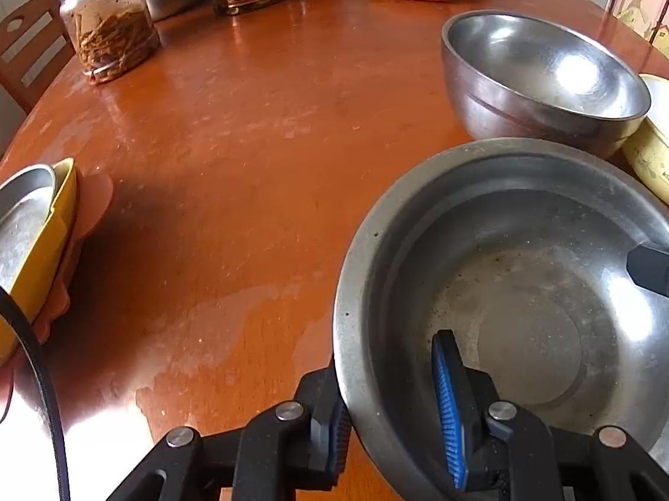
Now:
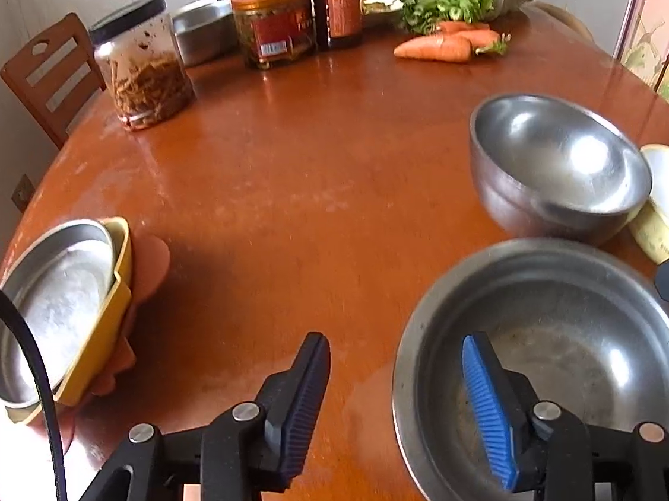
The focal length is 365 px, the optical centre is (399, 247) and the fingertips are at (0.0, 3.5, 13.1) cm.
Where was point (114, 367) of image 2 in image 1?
[49, 313]
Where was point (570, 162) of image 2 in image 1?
[558, 82]
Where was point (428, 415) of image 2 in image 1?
[385, 354]
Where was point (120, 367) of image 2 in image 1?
[55, 313]
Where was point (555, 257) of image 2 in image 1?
[546, 161]
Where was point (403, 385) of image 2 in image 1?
[348, 312]
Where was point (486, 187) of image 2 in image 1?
[463, 98]
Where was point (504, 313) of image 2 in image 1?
[484, 230]
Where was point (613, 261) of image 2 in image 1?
[616, 172]
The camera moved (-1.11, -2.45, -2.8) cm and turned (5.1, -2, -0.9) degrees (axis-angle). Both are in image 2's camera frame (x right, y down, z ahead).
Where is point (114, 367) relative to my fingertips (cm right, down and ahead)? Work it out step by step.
Same point in image 1: (49, 313)
Lens distortion: too large to triangulate
Estimated depth ≈ 13.7 cm
Right of the camera ≈ -14.6 cm
Down from the camera ≈ 6.1 cm
From the fingertips = (right, down, depth) - fingertips = (-14.6, 6.1, 13.7) - (0.0, 3.5, 13.1) = (-14.6, 2.6, 0.6) cm
Between the fingers? no
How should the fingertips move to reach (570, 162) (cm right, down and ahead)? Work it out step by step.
Same point in image 1: (558, 82)
Lens distortion: too large to triangulate
Estimated depth ≈ 22.6 cm
Right of the camera ≈ 11.7 cm
Down from the camera ≈ -5.9 cm
From the fingertips = (right, down, depth) - fingertips = (11.7, -5.9, 22.6) - (0.0, 3.5, 13.1) = (11.7, -9.4, 9.5) cm
Between the fingers? no
